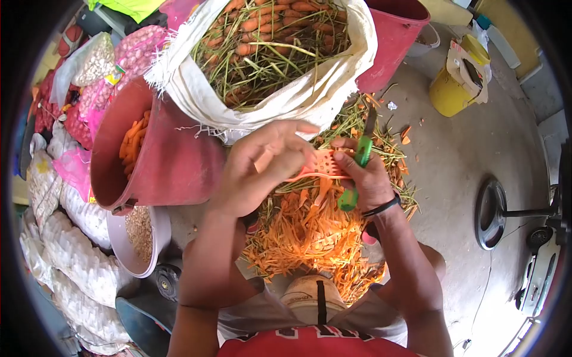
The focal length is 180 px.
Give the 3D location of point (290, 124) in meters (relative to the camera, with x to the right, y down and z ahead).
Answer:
(-0.003, -0.059, 0.175)

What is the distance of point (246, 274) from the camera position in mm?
774

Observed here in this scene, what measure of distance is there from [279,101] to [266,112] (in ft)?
0.099

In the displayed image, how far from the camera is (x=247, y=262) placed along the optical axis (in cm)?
77.4

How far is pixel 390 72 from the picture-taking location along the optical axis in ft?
2.137

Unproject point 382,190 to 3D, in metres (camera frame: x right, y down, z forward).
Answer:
(0.124, 0.009, 0.238)

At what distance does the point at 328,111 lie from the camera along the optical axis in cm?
44.3

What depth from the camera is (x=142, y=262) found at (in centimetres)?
69.3

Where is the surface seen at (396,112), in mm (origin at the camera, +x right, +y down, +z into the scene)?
(543, -377, 812)

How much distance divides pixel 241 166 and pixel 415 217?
2.878 ft

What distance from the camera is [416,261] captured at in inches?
8.75

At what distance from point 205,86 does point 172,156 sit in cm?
24.9

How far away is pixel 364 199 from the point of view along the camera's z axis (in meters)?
0.259

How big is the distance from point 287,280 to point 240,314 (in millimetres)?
493

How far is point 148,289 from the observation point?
23.72 inches

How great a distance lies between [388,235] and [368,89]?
83.0 cm

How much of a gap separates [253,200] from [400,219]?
0.213m

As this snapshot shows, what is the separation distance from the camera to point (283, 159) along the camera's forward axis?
163mm
